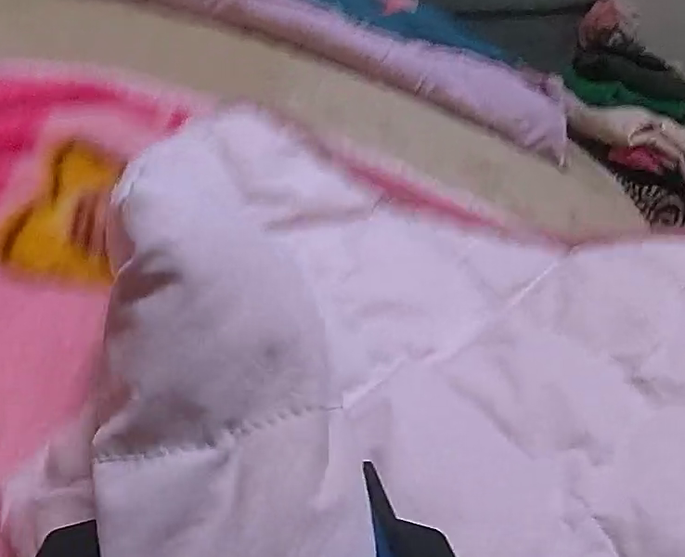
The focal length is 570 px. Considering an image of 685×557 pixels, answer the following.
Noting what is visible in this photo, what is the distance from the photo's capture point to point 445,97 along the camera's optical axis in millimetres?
1100

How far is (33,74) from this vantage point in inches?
17.64

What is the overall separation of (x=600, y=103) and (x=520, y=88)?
605 millimetres

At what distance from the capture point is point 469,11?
5.654 feet

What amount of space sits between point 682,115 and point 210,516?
193.4 cm

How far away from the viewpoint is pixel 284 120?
0.674 m

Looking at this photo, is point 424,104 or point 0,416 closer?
point 0,416

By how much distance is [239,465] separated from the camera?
3.71 inches

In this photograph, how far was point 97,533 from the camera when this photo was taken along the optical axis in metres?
0.085

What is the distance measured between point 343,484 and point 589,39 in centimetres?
208.8

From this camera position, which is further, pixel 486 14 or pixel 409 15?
pixel 486 14

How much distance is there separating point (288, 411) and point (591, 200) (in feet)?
3.765

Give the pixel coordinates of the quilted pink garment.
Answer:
(476, 383)

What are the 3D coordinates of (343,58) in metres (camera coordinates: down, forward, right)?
(-0.416, 1.033, 0.014)

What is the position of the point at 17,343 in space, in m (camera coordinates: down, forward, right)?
(0.027, 0.228, -0.146)

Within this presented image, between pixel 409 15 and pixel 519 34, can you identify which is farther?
pixel 519 34

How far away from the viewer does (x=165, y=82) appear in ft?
2.078

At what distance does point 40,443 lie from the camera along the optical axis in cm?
19.6
